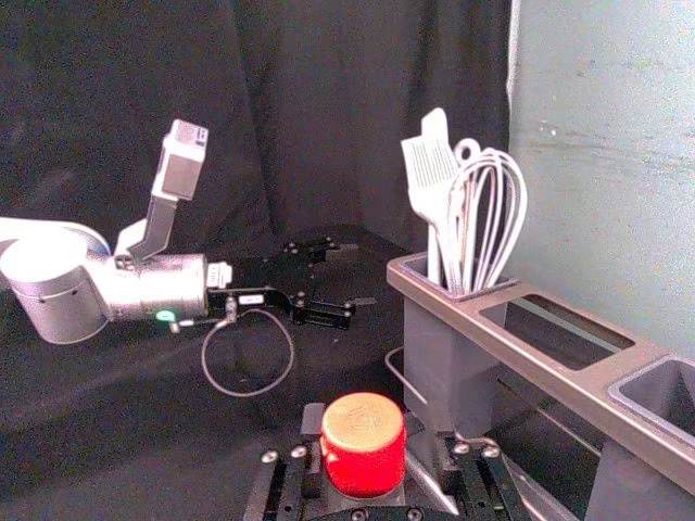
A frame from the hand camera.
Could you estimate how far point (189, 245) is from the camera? 31.2 inches
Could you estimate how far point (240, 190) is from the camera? 30.7 inches
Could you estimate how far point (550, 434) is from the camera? 14.1 inches
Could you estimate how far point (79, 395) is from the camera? 16.8 inches
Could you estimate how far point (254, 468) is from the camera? 13.2 inches
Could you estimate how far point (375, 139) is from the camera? 32.9 inches
